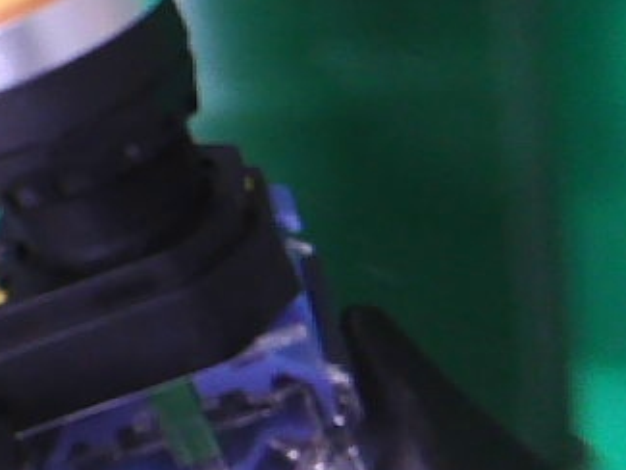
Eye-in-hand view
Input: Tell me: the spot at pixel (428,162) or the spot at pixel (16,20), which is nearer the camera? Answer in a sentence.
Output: The spot at pixel (16,20) sits closer.
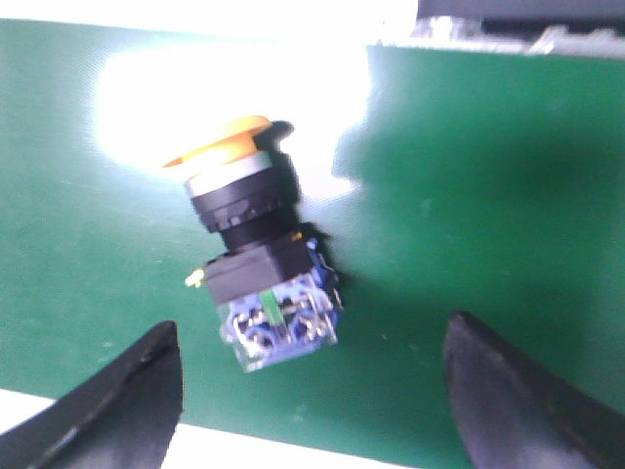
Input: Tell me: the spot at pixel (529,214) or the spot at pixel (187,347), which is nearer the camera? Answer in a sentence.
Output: The spot at pixel (529,214) sits closer.
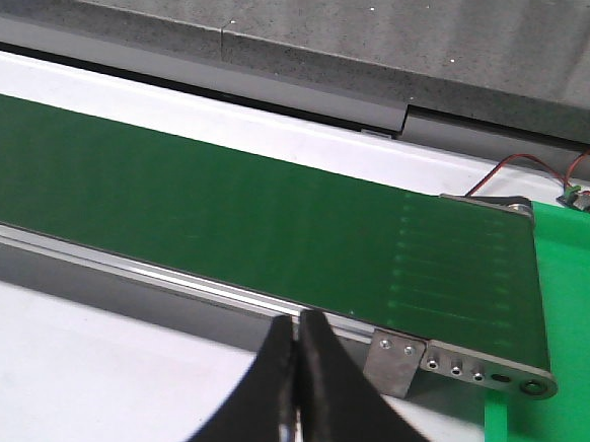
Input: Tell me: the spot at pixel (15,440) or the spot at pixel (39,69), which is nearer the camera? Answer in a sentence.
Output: The spot at pixel (15,440) sits closer.
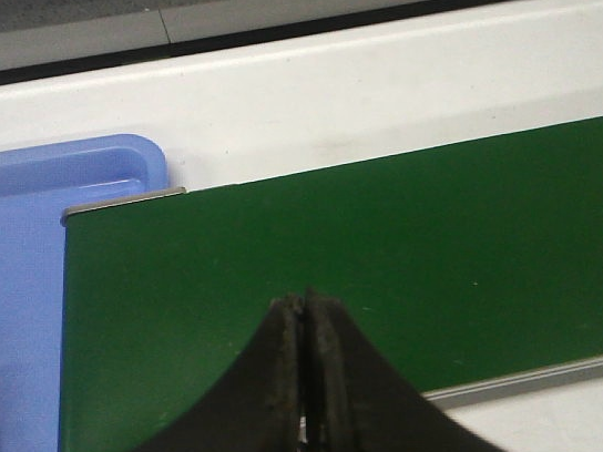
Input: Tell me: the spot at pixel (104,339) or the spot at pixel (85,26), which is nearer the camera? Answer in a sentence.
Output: The spot at pixel (104,339) sits closer.
